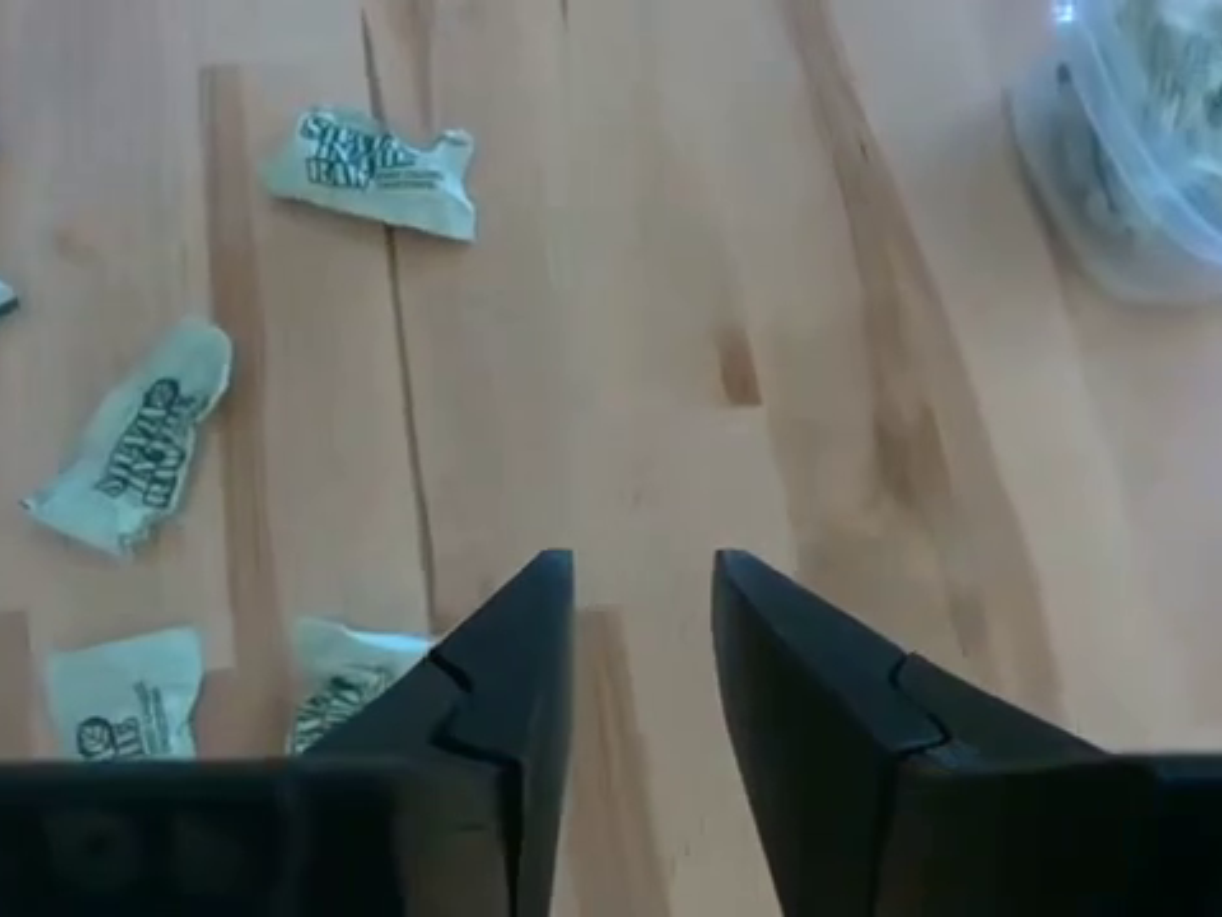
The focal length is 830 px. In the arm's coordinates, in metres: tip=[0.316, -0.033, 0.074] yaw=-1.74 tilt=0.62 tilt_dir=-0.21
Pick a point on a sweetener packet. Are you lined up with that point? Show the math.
Sweetener packet: at (120, 686)
Where the gripper would land if lowered straight down: (618, 631)
Offset right in the image ≈ -0.108 m
Offset up in the image ≈ -0.013 m
Image right, in the arm's axes = (cos(yaw), sin(yaw)) = (cos(-1.74), sin(-1.74)) = (-0.168, -0.986)
Image up, in the arm's axes = (-sin(yaw), cos(yaw)) = (0.986, -0.168)
Move = offset right * image right + offset up * image up = -0.108 * (-0.168, -0.986) + (-0.013) * (0.986, -0.168) = (0.005, 0.109) m
Target = tip + move = (0.316, -0.033) + (0.005, 0.109) = (0.321, 0.076) m
Distance to move = sqrt(0.005^2 + 0.109^2) = 0.109 m
Lined up (within 0.02 m)? 0.109 >= 0.02, so no
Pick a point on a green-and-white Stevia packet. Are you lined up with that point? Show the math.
Green-and-white Stevia packet: at (347, 166)
Where the gripper would land if lowered straight down: (618, 631)
Offset right in the image ≈ -0.066 m
Offset up in the image ≈ 0.108 m
Image right, in the arm's axes = (cos(yaw), sin(yaw)) = (cos(-1.74), sin(-1.74)) = (-0.168, -0.986)
Image up, in the arm's axes = (-sin(yaw), cos(yaw)) = (0.986, -0.168)
Move = offset right * image right + offset up * image up = -0.066 * (-0.168, -0.986) + 0.108 * (0.986, -0.168) = (0.118, 0.047) m
Target = tip + move = (0.316, -0.033) + (0.118, 0.047) = (0.434, 0.014) m
Distance to move = sqrt(0.118^2 + 0.047^2) = 0.127 m
Lined up (within 0.02 m)? 0.127 >= 0.02, so no
